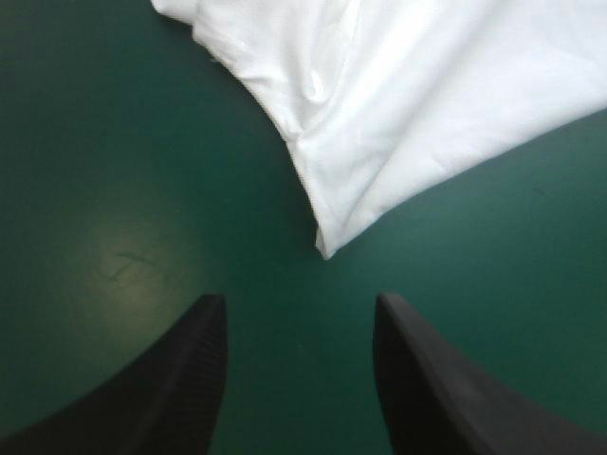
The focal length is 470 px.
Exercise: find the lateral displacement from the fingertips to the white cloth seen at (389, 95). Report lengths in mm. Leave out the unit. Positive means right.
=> +39
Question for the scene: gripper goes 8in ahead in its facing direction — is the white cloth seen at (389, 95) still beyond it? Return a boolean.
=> false
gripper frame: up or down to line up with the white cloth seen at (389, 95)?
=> up
